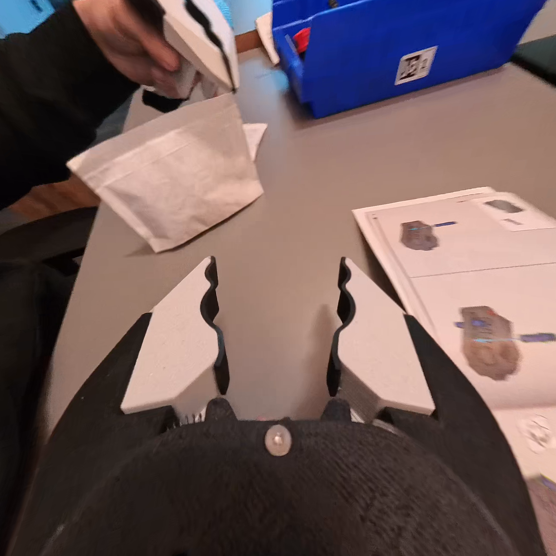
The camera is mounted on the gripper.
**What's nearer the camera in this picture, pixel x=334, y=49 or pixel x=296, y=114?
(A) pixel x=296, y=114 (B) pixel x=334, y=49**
(B)

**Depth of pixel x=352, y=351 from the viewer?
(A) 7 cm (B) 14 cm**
(A)

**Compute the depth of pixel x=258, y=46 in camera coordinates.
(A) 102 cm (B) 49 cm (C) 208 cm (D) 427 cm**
(B)

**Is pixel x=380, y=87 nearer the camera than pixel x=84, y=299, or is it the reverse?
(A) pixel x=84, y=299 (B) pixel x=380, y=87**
(A)

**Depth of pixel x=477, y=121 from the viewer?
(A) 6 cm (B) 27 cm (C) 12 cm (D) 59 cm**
(B)

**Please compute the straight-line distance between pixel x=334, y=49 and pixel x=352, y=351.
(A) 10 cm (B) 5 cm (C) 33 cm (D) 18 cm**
(C)

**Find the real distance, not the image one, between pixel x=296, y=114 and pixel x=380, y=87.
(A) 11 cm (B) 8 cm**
(A)

